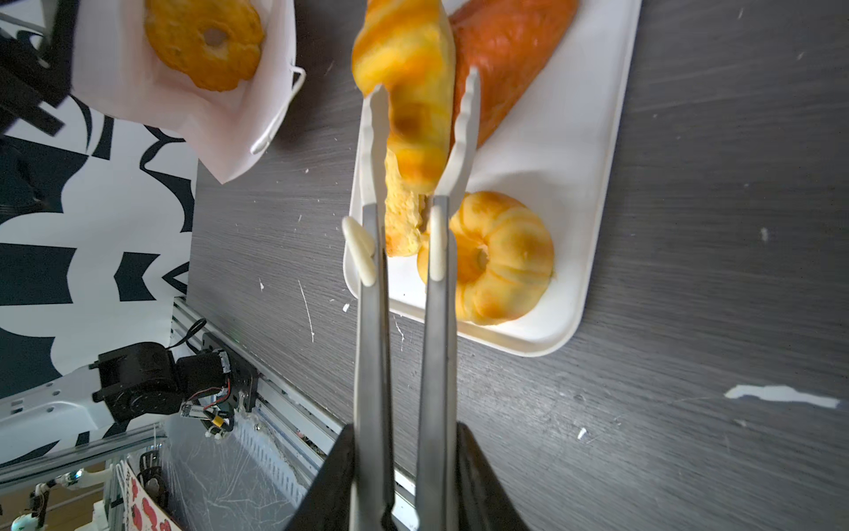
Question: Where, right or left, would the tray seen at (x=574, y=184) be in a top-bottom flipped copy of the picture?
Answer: right

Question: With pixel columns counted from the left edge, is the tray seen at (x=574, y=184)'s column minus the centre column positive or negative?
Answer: positive

